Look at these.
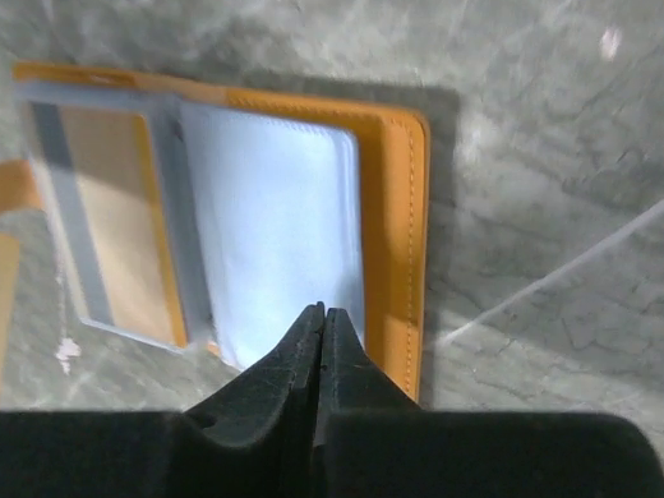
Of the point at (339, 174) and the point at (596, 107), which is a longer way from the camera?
Farther: the point at (339, 174)
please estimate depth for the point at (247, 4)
About 5.7 inches.
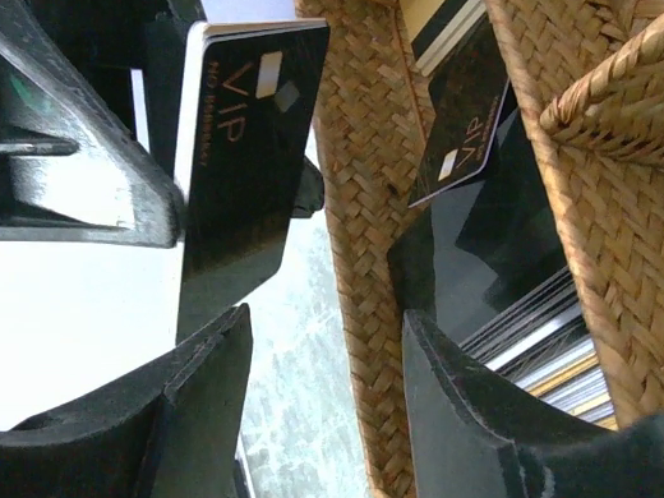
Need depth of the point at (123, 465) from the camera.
Somewhere near 2.5 inches.
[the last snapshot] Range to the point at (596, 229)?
4.8 inches, roughly.
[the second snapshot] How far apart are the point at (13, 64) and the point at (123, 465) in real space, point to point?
It's about 4.5 inches.
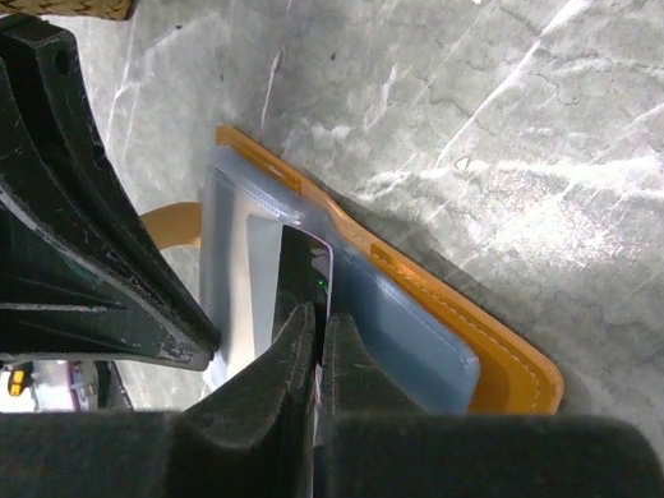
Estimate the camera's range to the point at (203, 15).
Estimated at 8.6 inches.
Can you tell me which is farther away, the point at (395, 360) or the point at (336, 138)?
The point at (336, 138) is farther.
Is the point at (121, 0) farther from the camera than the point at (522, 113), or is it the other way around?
The point at (121, 0) is farther.
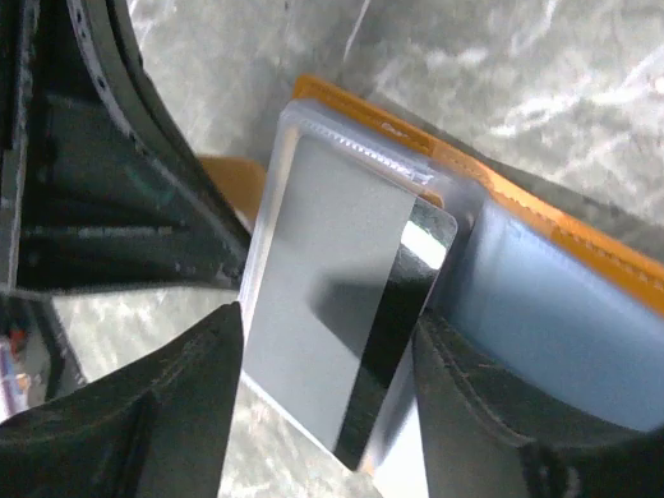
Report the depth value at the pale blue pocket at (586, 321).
It's 4.5 inches away.
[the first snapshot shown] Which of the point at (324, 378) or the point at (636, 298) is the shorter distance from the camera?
The point at (324, 378) is closest.
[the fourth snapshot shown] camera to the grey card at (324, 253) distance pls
That's 6.3 inches.
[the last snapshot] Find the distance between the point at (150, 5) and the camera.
The camera is 10.2 inches from the point at (150, 5).
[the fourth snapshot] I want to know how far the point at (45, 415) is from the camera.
It's roughly 3.0 inches from the lens.
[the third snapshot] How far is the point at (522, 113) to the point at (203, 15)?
About 6.1 inches, straight-line.
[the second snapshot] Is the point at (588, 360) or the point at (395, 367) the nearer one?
The point at (588, 360), it seems.
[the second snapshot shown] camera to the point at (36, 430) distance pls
2.5 inches or so.
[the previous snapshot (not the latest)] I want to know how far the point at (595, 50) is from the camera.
3.8 inches, roughly.
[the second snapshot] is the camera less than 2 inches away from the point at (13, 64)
No.
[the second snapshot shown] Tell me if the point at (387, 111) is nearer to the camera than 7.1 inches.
No.
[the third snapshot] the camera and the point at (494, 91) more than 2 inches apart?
Yes.
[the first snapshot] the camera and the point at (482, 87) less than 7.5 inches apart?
Yes.
